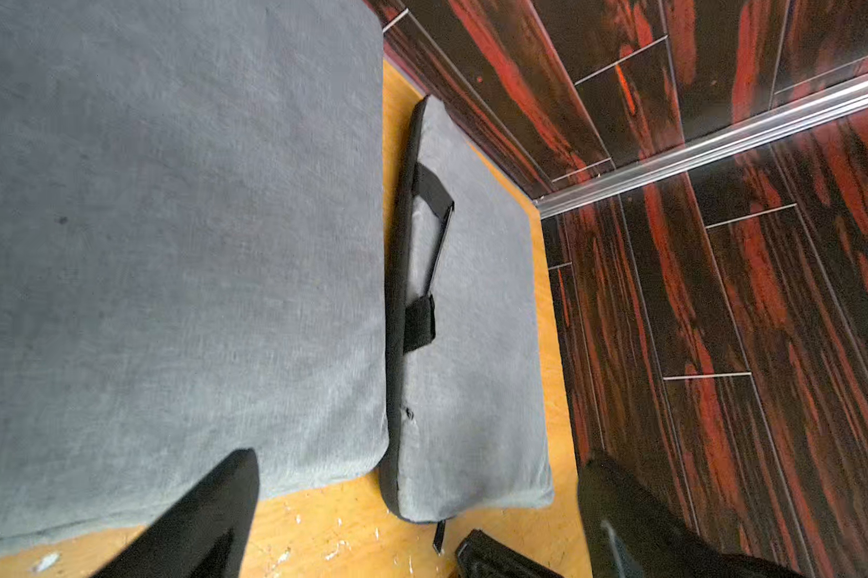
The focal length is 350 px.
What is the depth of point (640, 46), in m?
0.448
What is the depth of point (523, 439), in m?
0.395
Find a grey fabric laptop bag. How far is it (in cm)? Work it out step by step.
Pixel: (467, 456)
Edges: (432, 97), (468, 509)
Size in pixels = sqrt((468 - 432)^2 + (509 - 97)^2) = 414 px
Physical size: about 38.4 cm
Depth = focal length * physical size / size in pixels = 350 * 38.4 / 414 = 32.5 cm
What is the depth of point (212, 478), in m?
0.080
